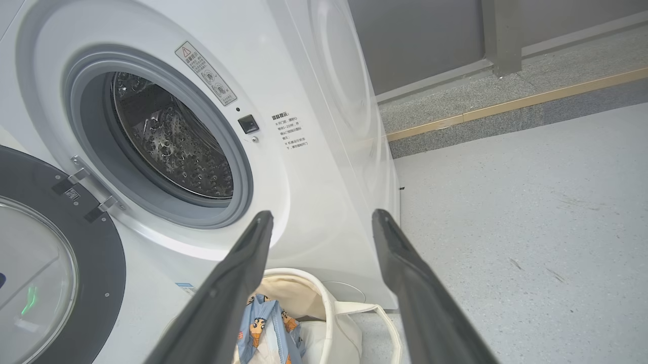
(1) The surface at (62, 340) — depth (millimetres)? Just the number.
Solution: 406
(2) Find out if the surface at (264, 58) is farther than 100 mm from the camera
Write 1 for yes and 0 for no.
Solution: 1
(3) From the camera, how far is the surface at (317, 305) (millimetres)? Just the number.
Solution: 493
